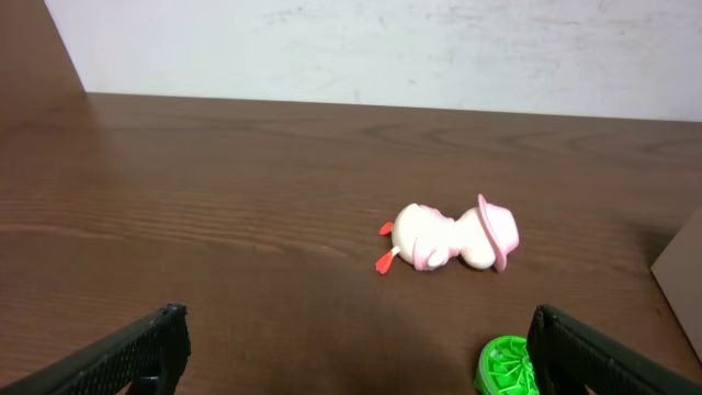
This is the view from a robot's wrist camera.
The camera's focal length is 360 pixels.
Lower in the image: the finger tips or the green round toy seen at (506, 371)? In the image, the green round toy seen at (506, 371) appears lower than the finger tips.
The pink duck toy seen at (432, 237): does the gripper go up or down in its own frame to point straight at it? To aim directly at the pink duck toy seen at (432, 237), the end effector must shift, in its own frame, down.
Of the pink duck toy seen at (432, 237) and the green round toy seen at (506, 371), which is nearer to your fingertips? Of the pink duck toy seen at (432, 237) and the green round toy seen at (506, 371), the one closer to the gripper's fingertips is the green round toy.
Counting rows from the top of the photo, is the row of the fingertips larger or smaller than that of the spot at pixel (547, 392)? The row number is smaller for the fingertips.
